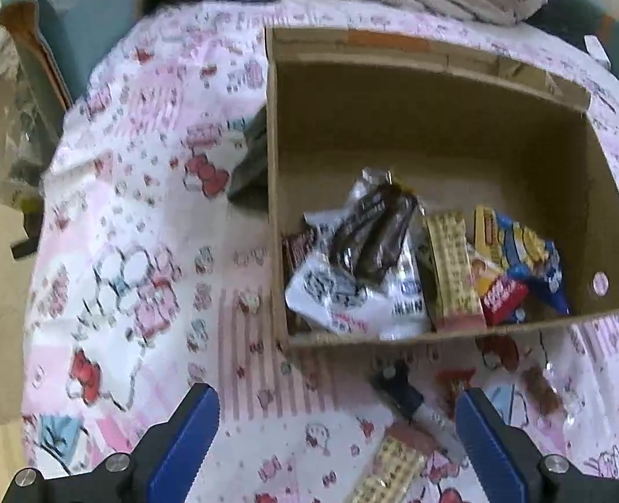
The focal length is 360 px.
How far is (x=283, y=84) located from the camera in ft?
0.763

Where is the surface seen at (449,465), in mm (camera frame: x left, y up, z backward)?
(-96, -147, -201)

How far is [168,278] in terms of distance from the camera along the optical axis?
10.73 inches

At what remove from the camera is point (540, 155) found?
0.306 metres

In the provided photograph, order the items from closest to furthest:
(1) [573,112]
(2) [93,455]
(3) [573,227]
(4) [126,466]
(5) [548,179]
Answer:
1. (4) [126,466]
2. (2) [93,455]
3. (1) [573,112]
4. (3) [573,227]
5. (5) [548,179]

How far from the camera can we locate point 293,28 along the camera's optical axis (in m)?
0.347

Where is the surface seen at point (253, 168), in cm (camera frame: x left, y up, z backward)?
(4.9, 7.2, -30.3)

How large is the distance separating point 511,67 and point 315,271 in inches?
14.25

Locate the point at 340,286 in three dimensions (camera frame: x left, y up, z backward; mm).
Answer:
(-21, -24, -246)

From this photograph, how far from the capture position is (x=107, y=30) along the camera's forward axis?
1.503ft

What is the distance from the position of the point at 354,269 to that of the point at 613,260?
227 mm

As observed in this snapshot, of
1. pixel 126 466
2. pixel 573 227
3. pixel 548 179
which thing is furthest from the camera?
pixel 548 179

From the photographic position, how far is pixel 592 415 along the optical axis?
0.212 m

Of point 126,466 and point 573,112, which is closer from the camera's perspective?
point 126,466

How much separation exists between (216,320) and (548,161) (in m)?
0.348

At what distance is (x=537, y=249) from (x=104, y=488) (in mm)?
312

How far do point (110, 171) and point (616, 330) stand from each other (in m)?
0.554

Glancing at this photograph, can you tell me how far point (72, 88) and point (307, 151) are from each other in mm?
363

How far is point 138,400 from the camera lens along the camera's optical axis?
0.210m

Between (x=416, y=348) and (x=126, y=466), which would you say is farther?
(x=416, y=348)

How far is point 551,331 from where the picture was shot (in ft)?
0.878

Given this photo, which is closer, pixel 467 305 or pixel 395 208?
pixel 467 305

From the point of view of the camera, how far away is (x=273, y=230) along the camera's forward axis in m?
0.173
